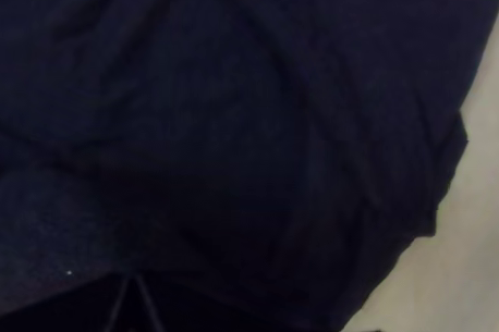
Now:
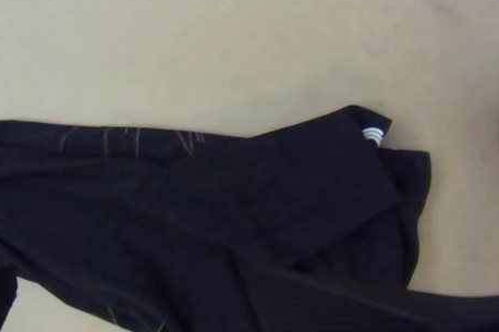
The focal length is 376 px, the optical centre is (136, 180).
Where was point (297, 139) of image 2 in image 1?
out of view
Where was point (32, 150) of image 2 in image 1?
out of view
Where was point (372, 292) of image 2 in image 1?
on the gripper
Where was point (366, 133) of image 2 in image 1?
out of view
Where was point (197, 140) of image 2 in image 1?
out of view
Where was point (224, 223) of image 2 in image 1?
out of view
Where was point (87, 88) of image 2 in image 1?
out of view
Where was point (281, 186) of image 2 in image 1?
out of view
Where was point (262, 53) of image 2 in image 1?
out of view
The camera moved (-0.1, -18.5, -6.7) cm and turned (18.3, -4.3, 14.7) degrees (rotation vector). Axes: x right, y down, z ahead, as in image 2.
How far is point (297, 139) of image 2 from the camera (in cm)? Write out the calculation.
Same point in image 1: out of view, so can't triangulate
Depth: about 24.3 cm
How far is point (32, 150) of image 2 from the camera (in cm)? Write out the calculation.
Same point in image 1: out of view, so can't triangulate
Depth: about 34.1 cm
